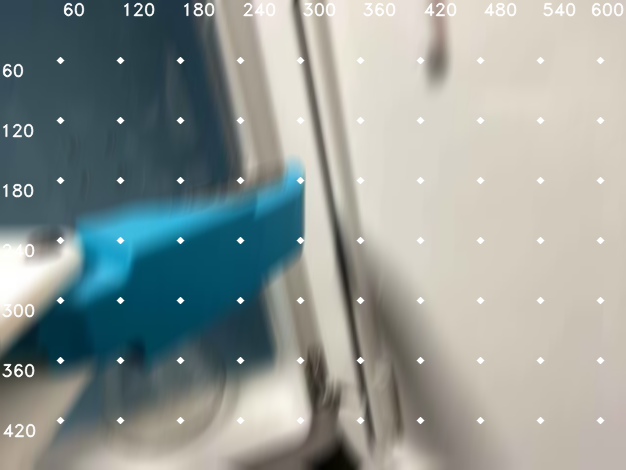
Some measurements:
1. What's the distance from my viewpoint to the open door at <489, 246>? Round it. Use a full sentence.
The camera's distance to the open door at <489, 246> comes out to 15 centimetres.
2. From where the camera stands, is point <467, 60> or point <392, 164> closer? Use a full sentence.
Of point <467, 60> and point <392, 164>, the shallower in depth is point <467, 60>.
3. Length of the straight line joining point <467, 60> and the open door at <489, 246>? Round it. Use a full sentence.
distance from point <467, 60> to the open door at <489, 246> is roughly 6 centimetres
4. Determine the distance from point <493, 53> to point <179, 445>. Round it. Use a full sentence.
Measured point to point, point <493, 53> and point <179, 445> are 28 centimetres apart.
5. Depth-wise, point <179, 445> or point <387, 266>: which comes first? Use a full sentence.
Looking at point <179, 445> and point <387, 266>, the camera sits closer to point <387, 266>.
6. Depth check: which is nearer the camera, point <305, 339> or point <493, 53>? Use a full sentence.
From the camera's viewpoint, the closer of point <305, 339> and point <493, 53> is point <493, 53>.
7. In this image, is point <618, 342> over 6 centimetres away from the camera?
Yes
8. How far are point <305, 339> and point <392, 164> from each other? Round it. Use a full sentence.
The straight-line distance between point <305, 339> and point <392, 164> is 13 centimetres.
